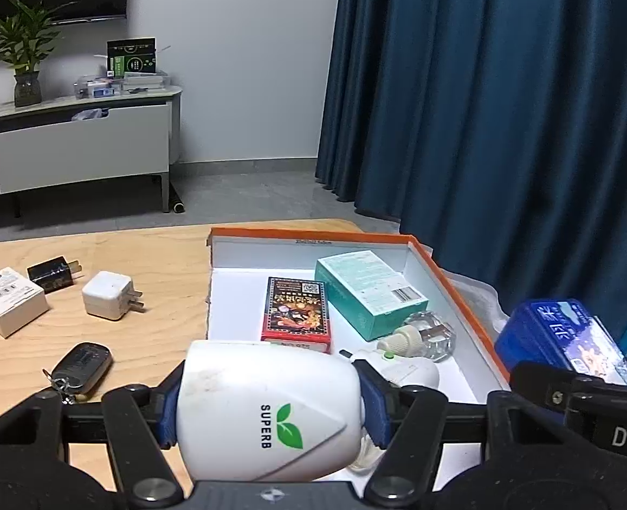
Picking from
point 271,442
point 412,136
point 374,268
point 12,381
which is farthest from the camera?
point 412,136

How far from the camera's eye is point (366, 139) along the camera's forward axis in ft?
5.027

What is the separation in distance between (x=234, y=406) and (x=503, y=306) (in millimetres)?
1192

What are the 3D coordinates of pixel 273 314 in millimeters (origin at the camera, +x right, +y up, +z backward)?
(-34, -51, -344)

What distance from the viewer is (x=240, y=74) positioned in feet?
5.264

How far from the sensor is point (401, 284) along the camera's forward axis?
392 millimetres

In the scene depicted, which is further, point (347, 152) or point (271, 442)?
point (347, 152)

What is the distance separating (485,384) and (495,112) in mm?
971

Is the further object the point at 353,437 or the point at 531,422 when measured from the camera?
the point at 353,437

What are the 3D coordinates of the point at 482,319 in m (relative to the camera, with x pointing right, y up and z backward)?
(0.499, -0.183, -1.107)

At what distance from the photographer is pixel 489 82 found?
3.295ft

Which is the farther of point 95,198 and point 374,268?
point 95,198

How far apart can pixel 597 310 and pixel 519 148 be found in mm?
485

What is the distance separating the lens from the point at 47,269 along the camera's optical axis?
35.4cm

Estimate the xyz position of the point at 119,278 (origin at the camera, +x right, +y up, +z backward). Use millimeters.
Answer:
(-181, -20, -348)

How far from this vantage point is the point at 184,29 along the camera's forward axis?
1401 millimetres

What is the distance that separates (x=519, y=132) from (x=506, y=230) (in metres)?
0.286

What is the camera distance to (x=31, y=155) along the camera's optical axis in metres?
1.010

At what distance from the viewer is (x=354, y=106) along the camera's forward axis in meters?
1.551

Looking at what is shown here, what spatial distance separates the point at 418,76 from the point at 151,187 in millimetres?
1150

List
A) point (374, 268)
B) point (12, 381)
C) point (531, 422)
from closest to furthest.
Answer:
point (531, 422) < point (12, 381) < point (374, 268)

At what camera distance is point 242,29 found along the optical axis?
4.898 feet

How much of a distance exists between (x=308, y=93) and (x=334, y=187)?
0.463 meters
